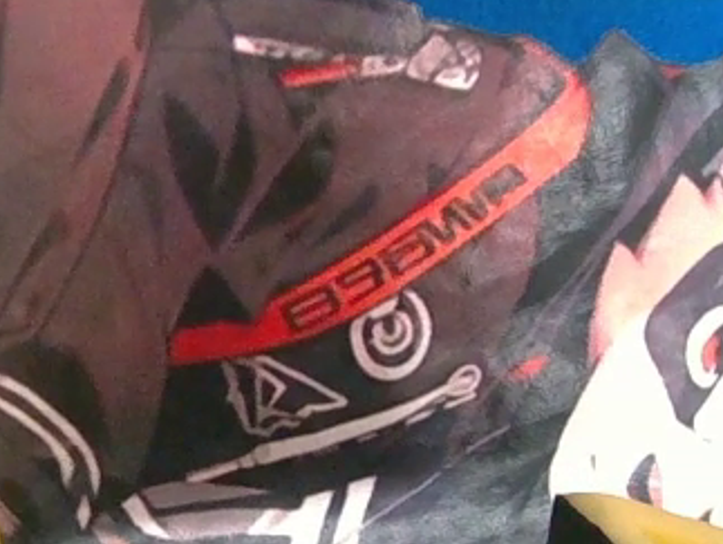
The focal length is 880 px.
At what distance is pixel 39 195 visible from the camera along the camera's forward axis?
8.0 centimetres

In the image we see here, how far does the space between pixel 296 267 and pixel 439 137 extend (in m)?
0.019

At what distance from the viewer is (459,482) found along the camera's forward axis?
10.0 cm

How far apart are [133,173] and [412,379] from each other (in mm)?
36

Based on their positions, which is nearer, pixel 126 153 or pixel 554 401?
pixel 126 153

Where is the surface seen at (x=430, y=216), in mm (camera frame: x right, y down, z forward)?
(7, -6, 90)

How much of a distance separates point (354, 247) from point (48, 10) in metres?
0.037

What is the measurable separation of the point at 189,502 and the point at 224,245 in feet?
0.098

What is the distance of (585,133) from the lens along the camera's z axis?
9.4 cm

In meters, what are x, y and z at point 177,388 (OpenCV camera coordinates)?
(-0.018, 0.012, 0.088)

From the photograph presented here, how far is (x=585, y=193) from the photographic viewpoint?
9.7 cm

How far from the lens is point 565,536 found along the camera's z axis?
0.306 ft

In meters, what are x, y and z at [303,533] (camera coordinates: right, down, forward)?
(-0.006, 0.028, 0.097)

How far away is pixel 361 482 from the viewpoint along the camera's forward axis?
9.7cm

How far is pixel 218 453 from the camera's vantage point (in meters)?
0.092

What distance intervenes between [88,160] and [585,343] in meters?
0.059

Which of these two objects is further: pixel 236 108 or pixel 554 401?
pixel 554 401

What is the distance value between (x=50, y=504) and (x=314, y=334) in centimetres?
3.3

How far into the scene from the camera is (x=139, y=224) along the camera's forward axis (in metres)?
0.082

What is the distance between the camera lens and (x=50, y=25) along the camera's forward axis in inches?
3.03
